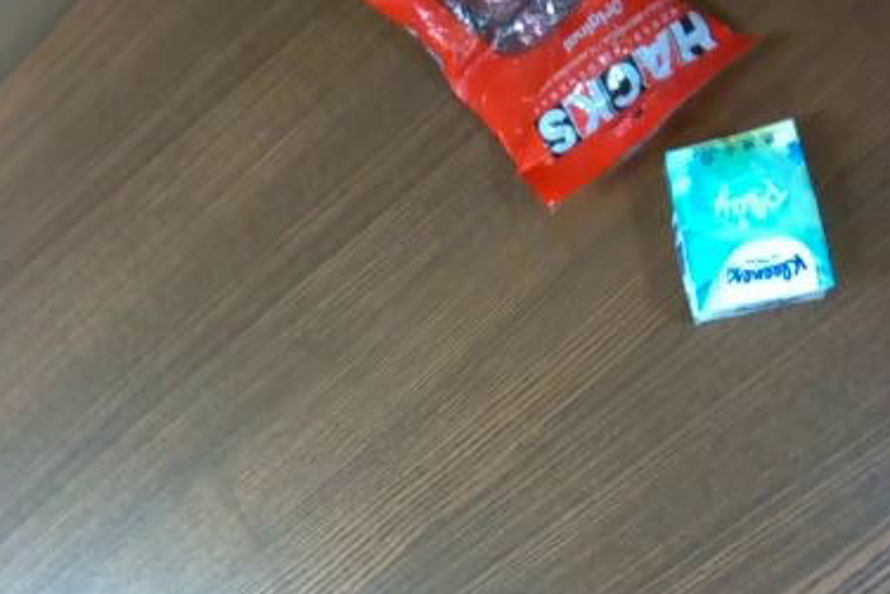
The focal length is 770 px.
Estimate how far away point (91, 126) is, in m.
0.461
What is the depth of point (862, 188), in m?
0.330
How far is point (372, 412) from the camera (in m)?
0.383
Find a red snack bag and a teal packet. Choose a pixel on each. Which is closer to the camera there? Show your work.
Red snack bag: at (574, 48), depth ≈ 34.7 cm
Teal packet: at (753, 249), depth ≈ 31.4 cm
Depths: 31.4 < 34.7
Answer: teal packet
